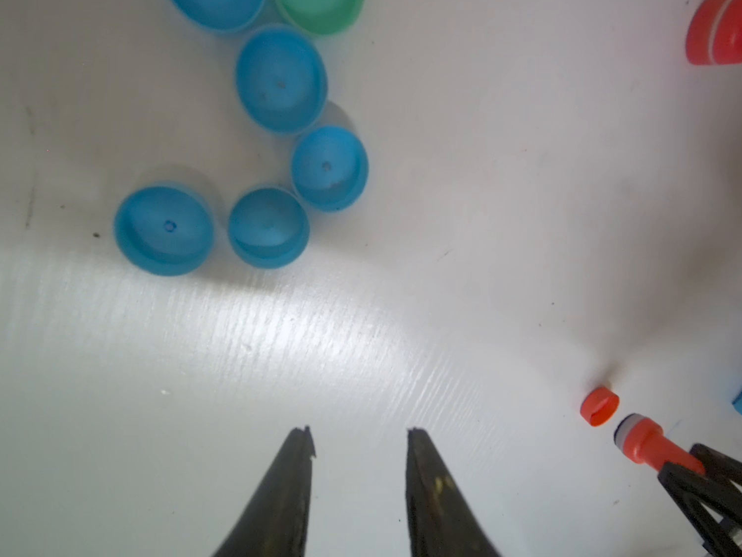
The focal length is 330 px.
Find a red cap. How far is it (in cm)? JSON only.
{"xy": [600, 405], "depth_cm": 22.3}
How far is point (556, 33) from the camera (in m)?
0.12
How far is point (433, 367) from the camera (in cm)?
16.6
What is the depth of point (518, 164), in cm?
13.9
